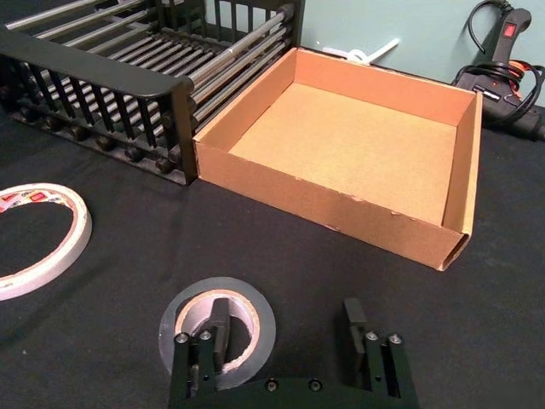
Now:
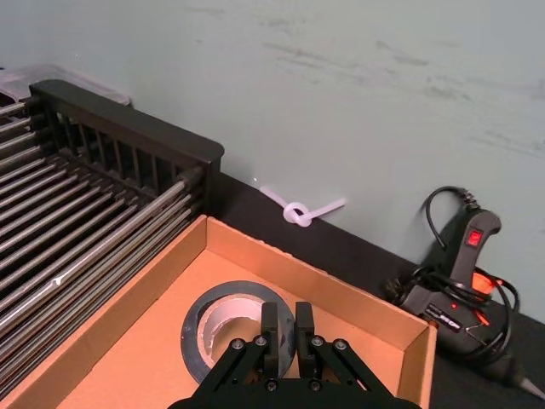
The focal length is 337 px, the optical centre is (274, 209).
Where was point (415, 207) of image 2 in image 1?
[457, 31]
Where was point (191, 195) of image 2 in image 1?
[286, 29]
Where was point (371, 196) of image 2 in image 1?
[420, 28]
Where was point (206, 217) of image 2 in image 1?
[296, 49]
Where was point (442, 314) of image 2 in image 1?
[485, 91]
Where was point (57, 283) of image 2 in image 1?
[229, 51]
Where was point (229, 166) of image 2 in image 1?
hidden
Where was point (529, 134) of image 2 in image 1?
out of view
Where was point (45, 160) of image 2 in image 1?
[152, 37]
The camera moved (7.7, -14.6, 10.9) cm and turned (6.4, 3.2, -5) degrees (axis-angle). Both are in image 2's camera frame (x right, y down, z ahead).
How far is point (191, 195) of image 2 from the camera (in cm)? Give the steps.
In image 1: (286, 29)
Lens distortion: small
Without the rotation = (286, 29) rotated by (-6.4, -3.2, 5) degrees = (280, 76)
Shift in y = 76 - 195 = -119 px
Pixels from centre = 76 - 209 = -133 px
Depth = (focal length · move down - pixels from centre · move ahead) / shift = (337 · (-14.6) - (-133) · 10.9) / (-119) = (-4920.2 - (-1449.7)) / (-119) = -3470.5 / (-119) = 29.2 cm
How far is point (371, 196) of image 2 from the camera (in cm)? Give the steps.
In image 1: (420, 28)
Lens distortion: small
Without the rotation = (420, 28) rotated by (-6.4, -3.2, 5) degrees = (404, 89)
Shift in y = 89 - 196 = -107 px
Pixels from centre = 89 - 209 = -120 px
Depth = (focal length · move down - pixels from centre · move ahead) / shift = (337 · (-14.6) - (-120) · 10.9) / (-107) = (-4920.2 - (-1308)) / (-107) = -3612.2 / (-107) = 33.8 cm
